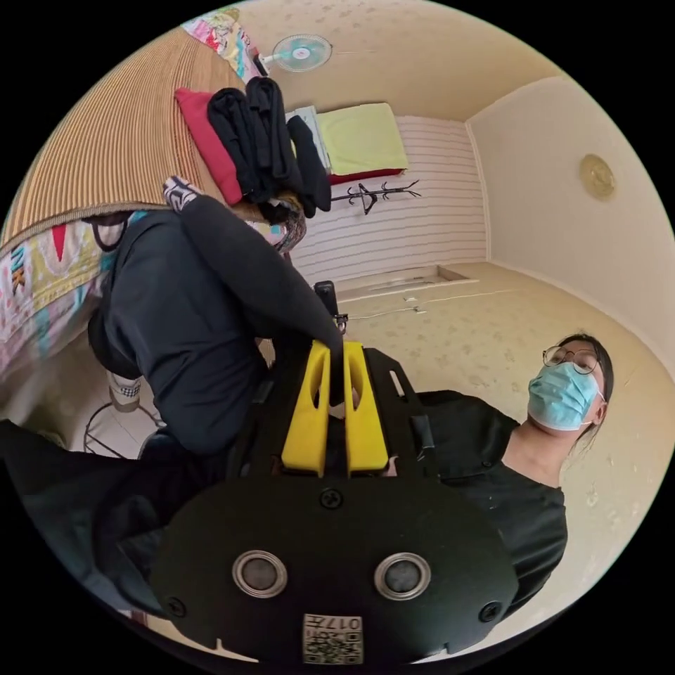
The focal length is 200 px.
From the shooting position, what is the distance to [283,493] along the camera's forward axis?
4.7 centimetres

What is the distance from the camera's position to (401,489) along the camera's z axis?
0.048m

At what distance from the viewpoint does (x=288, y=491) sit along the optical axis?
0.048 meters

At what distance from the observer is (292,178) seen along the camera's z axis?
492 millimetres

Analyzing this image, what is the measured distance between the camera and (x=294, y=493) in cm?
4.8

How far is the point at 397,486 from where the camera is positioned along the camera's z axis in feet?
0.161

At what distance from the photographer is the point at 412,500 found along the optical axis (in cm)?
4.5
